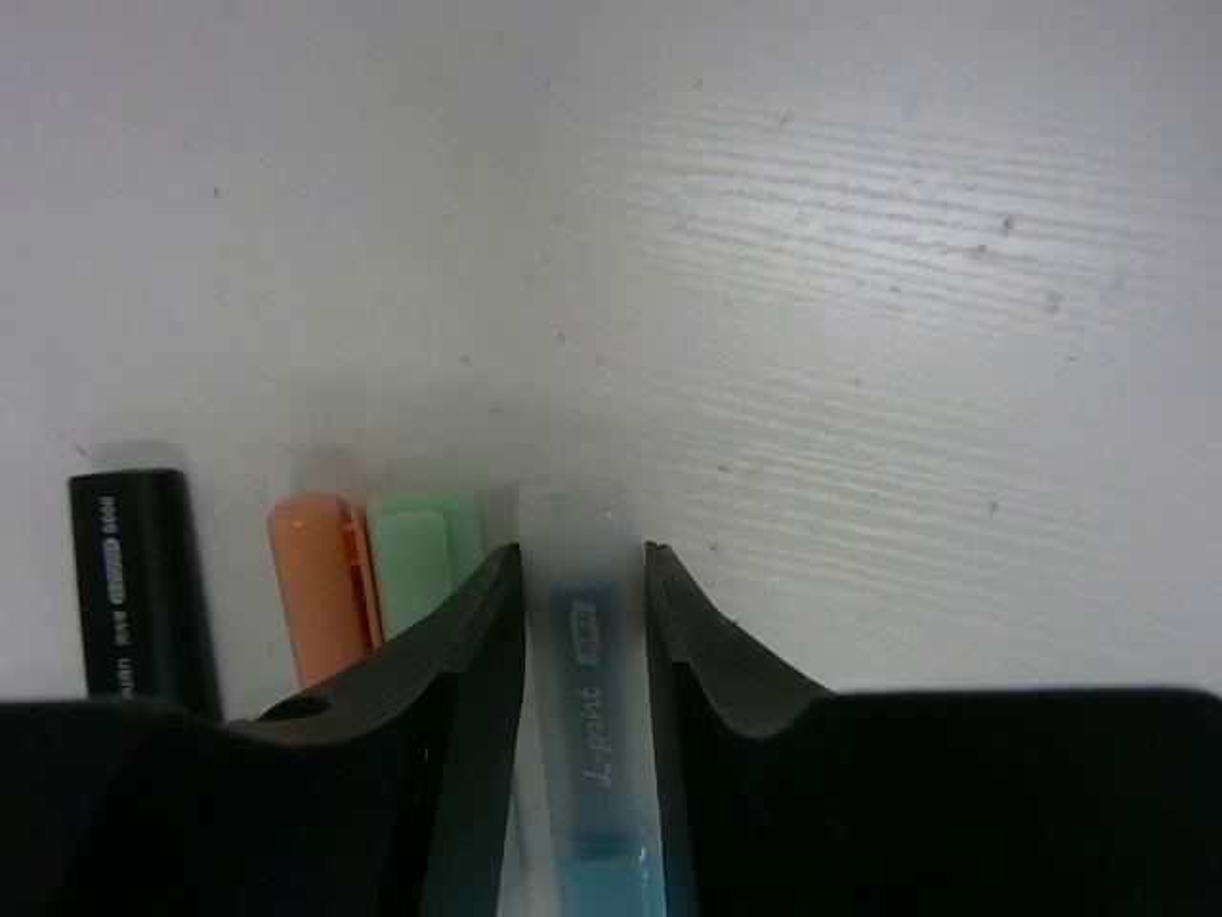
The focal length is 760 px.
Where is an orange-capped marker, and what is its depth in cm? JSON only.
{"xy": [319, 545], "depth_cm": 15.3}
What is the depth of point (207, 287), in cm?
16.5
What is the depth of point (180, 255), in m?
0.164
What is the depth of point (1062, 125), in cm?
15.0
